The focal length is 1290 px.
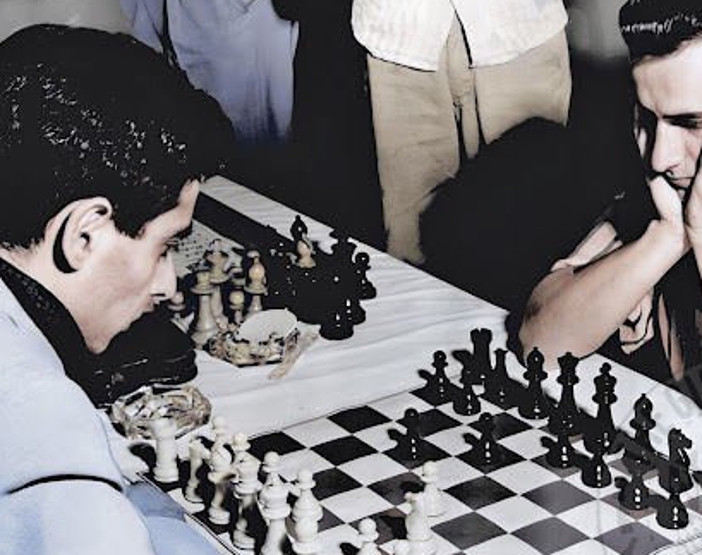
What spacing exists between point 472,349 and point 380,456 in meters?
0.44

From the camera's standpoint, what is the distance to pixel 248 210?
3376mm

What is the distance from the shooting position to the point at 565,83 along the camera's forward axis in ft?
8.71

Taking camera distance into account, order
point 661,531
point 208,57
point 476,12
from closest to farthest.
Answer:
point 661,531 < point 476,12 < point 208,57

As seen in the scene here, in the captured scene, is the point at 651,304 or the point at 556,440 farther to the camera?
the point at 651,304

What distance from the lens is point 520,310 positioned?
2645mm

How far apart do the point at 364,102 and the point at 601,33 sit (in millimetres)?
814

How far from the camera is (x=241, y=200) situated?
3.47 m

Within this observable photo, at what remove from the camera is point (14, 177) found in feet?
5.12

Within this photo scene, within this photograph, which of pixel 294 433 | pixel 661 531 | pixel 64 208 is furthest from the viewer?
pixel 294 433

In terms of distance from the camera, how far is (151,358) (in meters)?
2.43

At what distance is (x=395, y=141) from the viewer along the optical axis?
10.3 feet

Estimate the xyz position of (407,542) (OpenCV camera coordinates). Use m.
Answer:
(0.08, 0.36, 1.74)

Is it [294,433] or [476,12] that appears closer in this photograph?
[294,433]

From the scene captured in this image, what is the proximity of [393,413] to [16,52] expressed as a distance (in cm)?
100

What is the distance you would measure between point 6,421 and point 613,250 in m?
1.48

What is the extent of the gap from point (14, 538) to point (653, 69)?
147cm

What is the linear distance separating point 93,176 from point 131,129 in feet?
0.24

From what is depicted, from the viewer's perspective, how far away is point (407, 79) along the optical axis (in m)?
3.05

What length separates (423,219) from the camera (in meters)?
3.14

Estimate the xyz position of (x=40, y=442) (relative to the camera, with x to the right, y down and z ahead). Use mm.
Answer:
(-312, 166, 1300)

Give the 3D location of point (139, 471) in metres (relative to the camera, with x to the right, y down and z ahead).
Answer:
(-0.35, 0.32, 2.13)

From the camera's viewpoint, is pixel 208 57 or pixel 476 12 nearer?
pixel 476 12
